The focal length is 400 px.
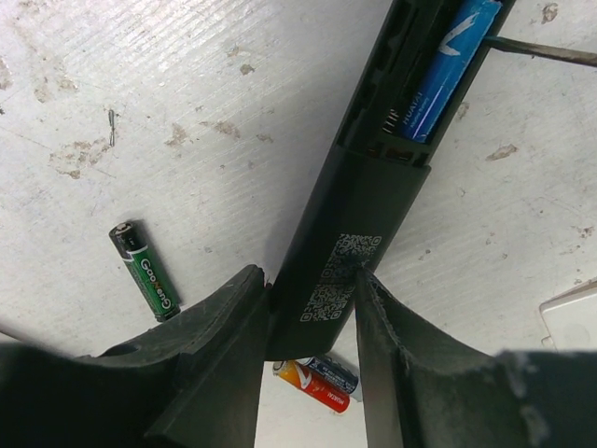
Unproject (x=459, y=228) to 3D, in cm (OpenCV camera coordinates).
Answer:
(6.3, 0.2, 15.5)

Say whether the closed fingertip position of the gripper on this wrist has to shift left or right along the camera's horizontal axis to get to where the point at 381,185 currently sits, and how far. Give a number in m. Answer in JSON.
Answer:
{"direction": "right", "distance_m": 0.022}

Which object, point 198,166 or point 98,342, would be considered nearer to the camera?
point 198,166

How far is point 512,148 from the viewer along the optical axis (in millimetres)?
139

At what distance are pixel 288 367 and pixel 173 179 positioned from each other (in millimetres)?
96

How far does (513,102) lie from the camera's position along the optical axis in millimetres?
132

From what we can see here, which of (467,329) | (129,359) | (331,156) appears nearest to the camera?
(129,359)

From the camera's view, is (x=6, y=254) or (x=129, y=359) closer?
(x=129, y=359)

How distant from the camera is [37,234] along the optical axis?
0.16 meters

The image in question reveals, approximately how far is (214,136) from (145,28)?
0.121 ft

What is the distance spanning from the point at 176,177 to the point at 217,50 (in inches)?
1.80

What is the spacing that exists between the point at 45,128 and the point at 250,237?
7.7 centimetres

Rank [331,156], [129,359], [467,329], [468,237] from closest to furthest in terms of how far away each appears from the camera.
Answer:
[129,359] < [331,156] < [468,237] < [467,329]

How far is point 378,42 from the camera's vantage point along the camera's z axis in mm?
110

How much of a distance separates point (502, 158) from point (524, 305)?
0.07 metres

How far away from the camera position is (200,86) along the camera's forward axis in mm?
131

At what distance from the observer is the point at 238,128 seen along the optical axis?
137 millimetres

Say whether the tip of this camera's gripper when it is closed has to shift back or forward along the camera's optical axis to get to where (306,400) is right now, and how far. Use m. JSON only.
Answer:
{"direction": "forward", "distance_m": 0.055}

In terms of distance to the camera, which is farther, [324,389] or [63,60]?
[324,389]

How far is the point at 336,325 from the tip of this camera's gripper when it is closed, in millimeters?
22

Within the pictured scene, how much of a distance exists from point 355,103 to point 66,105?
9.3cm

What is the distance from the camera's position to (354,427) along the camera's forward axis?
21.5cm

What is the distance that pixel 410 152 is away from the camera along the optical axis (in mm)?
123

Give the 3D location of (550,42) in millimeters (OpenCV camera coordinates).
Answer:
(80, -57, 122)

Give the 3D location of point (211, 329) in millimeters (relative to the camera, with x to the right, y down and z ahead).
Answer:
(-19, 23, 88)

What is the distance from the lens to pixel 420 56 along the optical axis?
4.27 inches

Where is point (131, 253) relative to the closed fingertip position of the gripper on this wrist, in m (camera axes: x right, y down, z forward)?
(-0.065, -0.008, 0.002)
